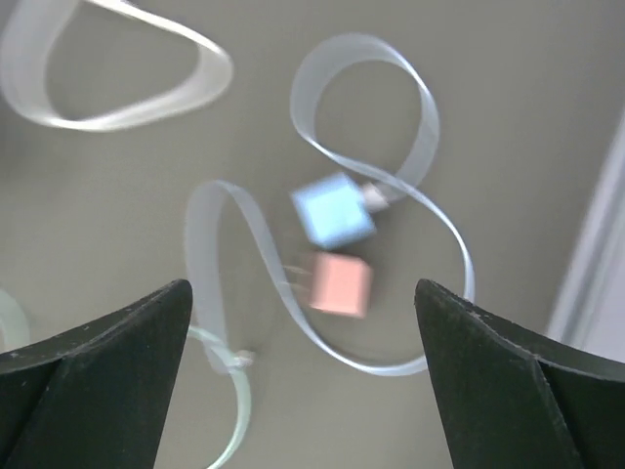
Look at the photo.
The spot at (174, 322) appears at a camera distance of 13.0 cm.
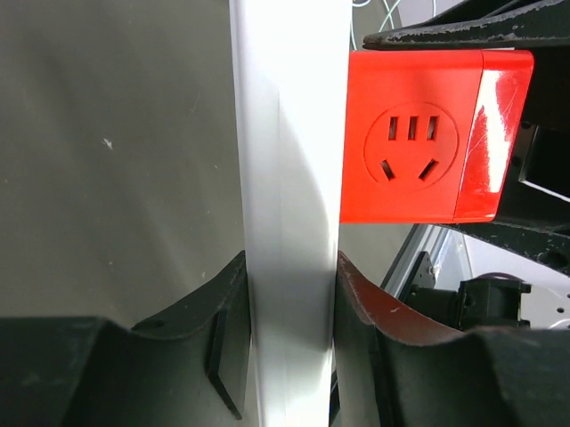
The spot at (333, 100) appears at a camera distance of 9.6 cm.
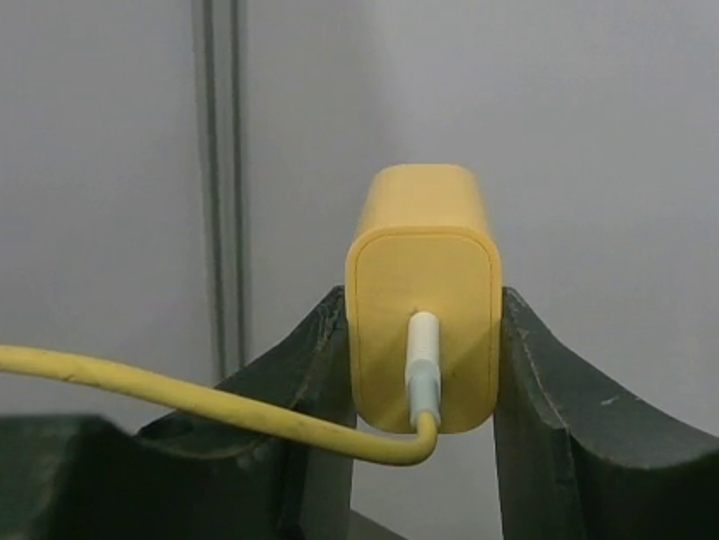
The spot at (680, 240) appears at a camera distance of 43.1 cm.
